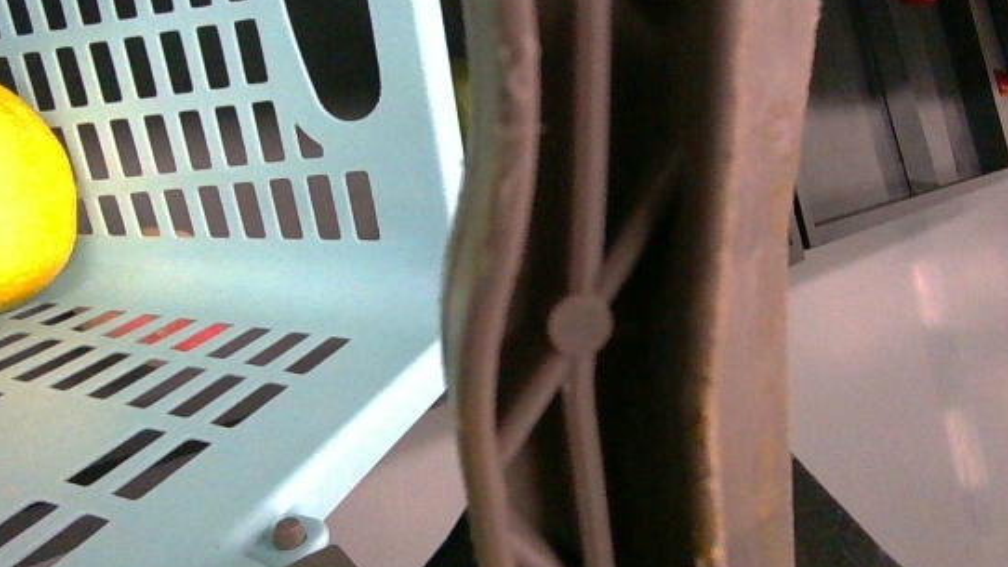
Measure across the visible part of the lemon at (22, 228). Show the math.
Actual size ≈ 7.3 cm
Edges: (22, 101), (22, 303)
Apparent size = 303 - 101 = 202 px
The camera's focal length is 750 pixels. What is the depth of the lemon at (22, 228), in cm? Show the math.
Depth = focal length · actual size / apparent size = 750 · 7.3 / 202 = 27.1 cm
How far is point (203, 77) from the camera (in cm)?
25.4
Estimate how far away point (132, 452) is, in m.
0.196
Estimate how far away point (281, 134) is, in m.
0.250
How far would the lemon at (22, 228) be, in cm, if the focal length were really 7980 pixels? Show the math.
Depth = focal length · actual size / apparent size = 7980 · 7.3 / 202 = 288.4 cm
